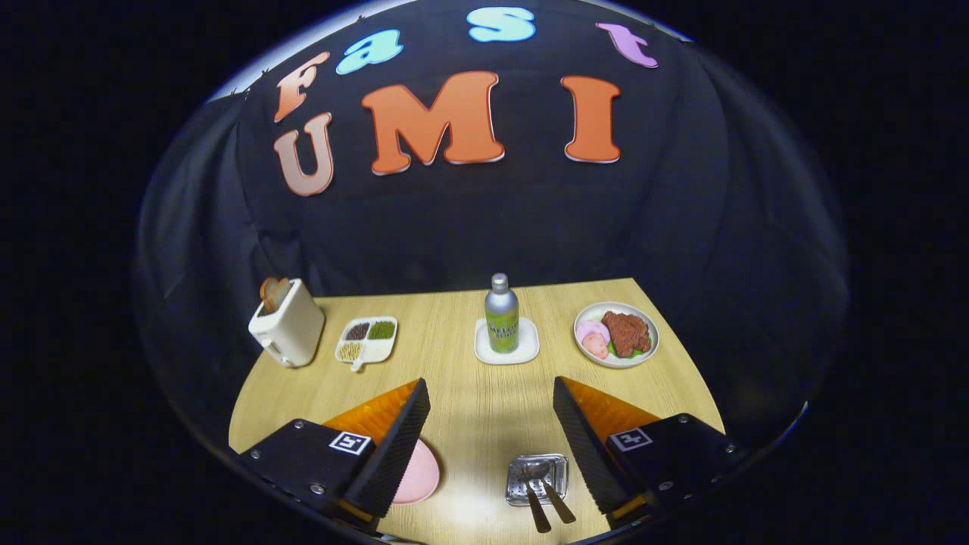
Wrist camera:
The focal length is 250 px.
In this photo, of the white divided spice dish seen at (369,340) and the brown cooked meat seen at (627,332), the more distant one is the white divided spice dish.
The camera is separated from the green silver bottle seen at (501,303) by 41.3 centimetres.
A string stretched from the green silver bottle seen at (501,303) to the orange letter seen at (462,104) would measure 56.0 centimetres.
